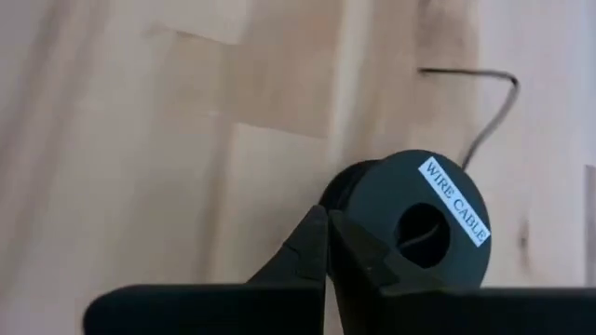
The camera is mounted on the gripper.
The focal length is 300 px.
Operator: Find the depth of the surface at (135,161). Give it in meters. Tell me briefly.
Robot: 0.120 metres, roughly.
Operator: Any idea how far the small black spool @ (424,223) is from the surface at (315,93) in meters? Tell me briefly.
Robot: Best guess: 0.076 metres.
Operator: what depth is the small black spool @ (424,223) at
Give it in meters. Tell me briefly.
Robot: 0.122 metres, roughly.
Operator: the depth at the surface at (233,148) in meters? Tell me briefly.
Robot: Roughly 0.132 metres.
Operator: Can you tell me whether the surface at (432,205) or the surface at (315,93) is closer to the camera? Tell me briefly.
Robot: Closer: the surface at (432,205)
